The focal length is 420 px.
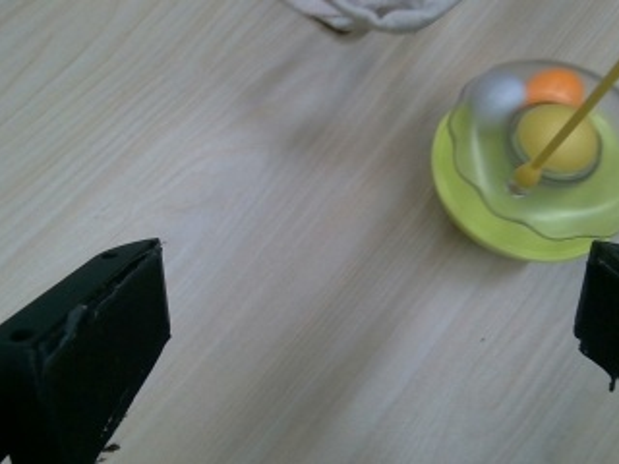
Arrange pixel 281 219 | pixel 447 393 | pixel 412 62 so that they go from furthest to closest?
pixel 412 62
pixel 281 219
pixel 447 393

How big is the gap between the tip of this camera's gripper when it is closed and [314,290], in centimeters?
9.6

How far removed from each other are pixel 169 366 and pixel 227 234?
2.65 inches

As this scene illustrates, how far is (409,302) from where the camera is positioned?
0.203 meters

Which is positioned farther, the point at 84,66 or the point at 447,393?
the point at 84,66

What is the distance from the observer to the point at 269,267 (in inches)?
8.24

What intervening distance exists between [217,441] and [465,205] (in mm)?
149

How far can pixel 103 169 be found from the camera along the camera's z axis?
225mm

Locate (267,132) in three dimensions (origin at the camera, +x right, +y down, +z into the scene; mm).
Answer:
(-22, -54, 229)

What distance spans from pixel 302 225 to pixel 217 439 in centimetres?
10.7

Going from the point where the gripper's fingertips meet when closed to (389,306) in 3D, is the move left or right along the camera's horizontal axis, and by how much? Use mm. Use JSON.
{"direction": "right", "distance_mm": 23}

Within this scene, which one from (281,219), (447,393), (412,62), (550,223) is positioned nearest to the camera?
(550,223)

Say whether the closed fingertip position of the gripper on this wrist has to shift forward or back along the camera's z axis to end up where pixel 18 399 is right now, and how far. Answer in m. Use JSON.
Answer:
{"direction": "back", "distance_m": 0.054}

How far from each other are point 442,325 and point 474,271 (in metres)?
0.032

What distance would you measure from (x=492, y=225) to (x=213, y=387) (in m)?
0.142

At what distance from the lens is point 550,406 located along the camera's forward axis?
189 millimetres

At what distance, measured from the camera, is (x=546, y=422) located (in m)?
0.187

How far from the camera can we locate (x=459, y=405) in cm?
19.0

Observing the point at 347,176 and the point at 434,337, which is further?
the point at 347,176

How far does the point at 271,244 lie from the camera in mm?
212

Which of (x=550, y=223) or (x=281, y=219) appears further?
(x=281, y=219)

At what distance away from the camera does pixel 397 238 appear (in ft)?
0.695

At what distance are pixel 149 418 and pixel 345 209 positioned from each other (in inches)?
5.26

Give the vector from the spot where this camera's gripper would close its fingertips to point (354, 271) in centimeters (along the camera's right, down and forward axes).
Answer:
(0.7, 1.2, 9.5)

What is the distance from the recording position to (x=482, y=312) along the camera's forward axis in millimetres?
201

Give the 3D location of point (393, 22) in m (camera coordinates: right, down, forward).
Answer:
(0.027, -0.068, 0.134)

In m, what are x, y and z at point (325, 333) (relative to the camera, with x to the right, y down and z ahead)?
(0.008, 0.048, 0.200)
